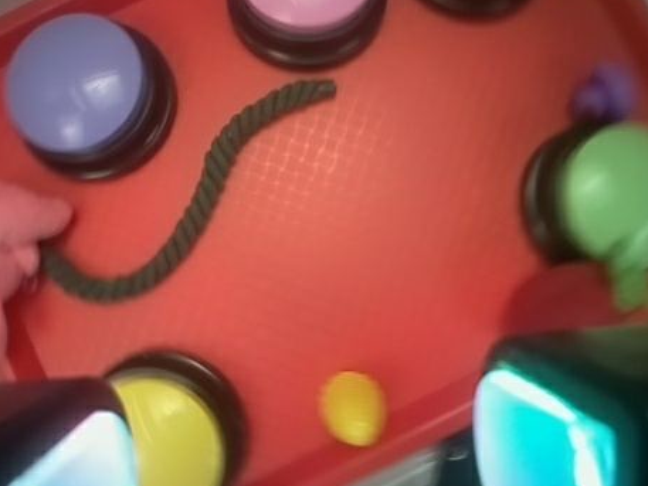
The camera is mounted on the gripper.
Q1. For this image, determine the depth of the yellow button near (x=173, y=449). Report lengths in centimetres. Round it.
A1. Around 22 cm.

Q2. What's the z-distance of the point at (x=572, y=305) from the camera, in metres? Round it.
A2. Around 0.22 m.

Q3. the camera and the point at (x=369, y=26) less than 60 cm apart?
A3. Yes.

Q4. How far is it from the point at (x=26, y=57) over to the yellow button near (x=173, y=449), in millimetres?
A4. Around 203 mm.

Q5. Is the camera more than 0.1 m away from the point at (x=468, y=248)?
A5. Yes.

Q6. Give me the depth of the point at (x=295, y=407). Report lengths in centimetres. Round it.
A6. Around 25 cm.

